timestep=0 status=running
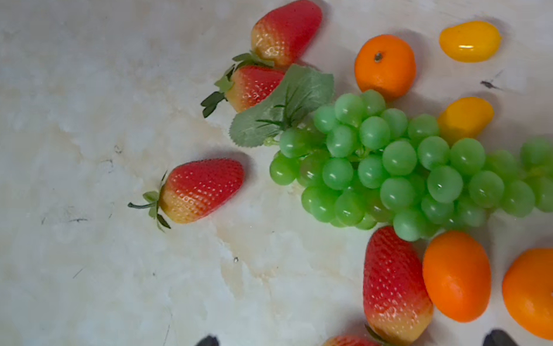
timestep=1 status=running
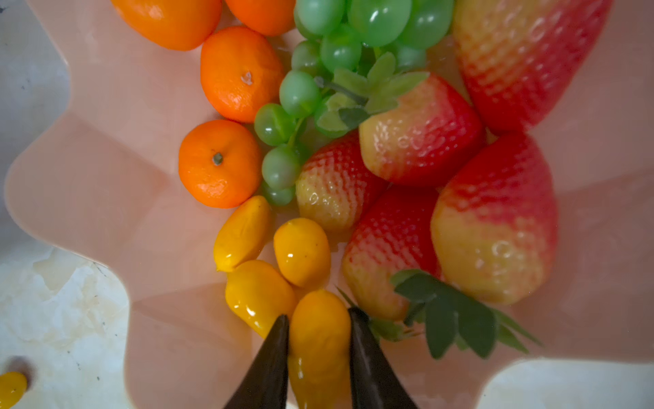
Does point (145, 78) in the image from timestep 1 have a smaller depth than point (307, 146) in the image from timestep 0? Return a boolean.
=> True
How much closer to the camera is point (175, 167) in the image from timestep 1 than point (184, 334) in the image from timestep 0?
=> 16.5 cm.
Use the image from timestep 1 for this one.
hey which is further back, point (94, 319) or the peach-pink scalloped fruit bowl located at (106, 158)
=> Point (94, 319).
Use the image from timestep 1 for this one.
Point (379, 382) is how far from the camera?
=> About 6.4 cm.
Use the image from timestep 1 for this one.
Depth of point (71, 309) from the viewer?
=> About 18.3 cm.
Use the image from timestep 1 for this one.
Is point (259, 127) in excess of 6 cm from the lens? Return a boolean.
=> True
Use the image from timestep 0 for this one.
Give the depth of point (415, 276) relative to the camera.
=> About 21.9 cm.
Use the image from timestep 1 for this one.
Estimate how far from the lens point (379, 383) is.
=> About 6.4 cm.
